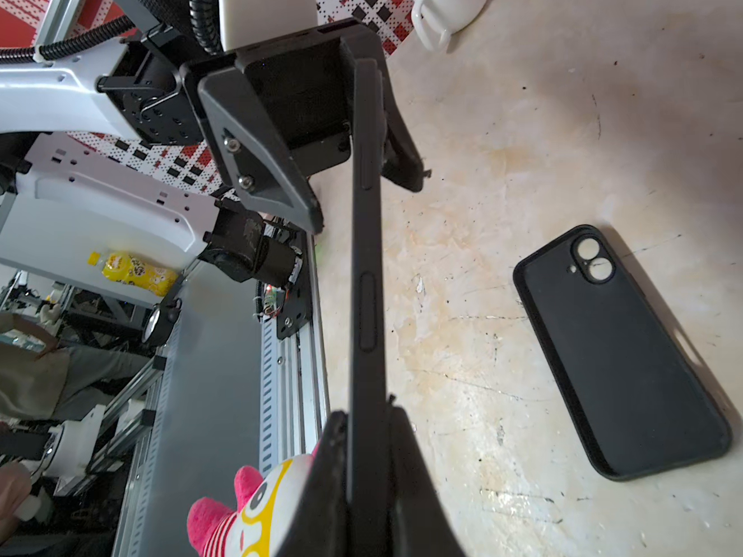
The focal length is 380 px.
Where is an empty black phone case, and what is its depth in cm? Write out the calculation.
Position in the image: (618, 358)
Endpoints: (562, 396), (665, 330)
Span in pixels = √((665 − 562)² + (396 − 330)²) = 122 px
Actual span ≈ 7.5 cm
Depth = focal length × actual span / span in pixels = 380 × 7.5 / 122 = 23.4 cm
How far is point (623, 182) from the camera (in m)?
0.29
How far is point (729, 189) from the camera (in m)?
0.24
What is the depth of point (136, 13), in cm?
23.1
